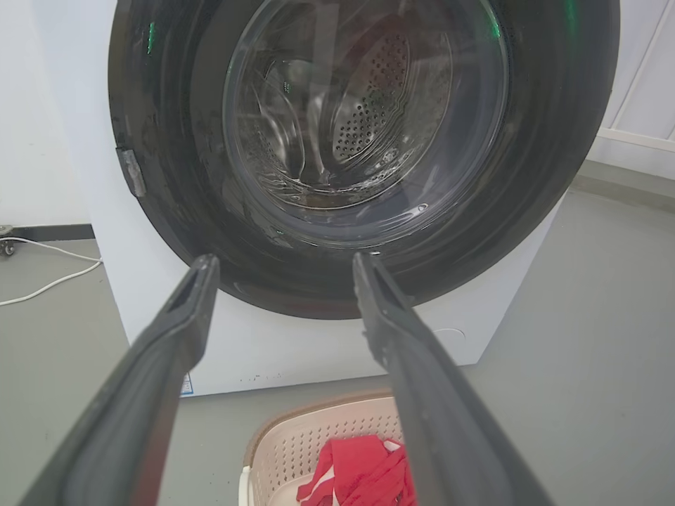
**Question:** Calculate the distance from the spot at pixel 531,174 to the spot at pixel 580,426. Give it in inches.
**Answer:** 20.0 inches

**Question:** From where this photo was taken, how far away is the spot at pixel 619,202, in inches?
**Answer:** 59.4 inches

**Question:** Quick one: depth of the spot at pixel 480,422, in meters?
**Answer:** 0.061 meters

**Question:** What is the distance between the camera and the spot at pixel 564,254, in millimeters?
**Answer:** 1126 millimeters

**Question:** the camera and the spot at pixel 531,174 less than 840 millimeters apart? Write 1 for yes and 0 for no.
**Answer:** 1

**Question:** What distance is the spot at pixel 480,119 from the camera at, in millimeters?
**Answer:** 413 millimeters

